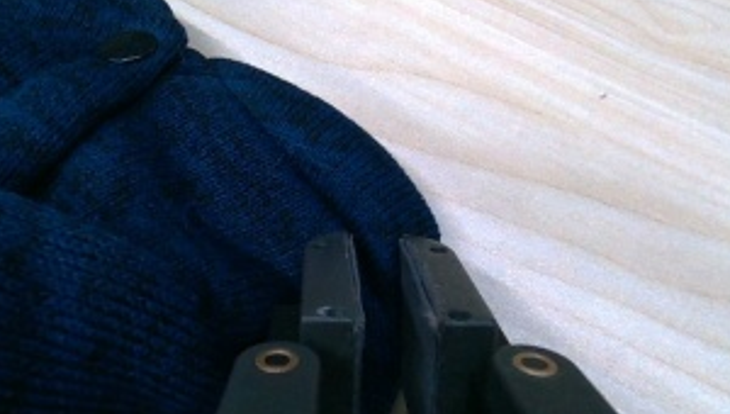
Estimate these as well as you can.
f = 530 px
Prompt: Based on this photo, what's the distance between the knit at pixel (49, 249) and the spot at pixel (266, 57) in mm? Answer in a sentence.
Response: The distance is about 96 millimetres.

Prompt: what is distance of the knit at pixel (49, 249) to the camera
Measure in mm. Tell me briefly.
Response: 69 millimetres, roughly.

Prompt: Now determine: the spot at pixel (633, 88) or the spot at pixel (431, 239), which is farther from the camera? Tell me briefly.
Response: the spot at pixel (633, 88)

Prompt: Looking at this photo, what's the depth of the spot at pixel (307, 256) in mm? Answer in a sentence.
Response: It's about 84 millimetres away.

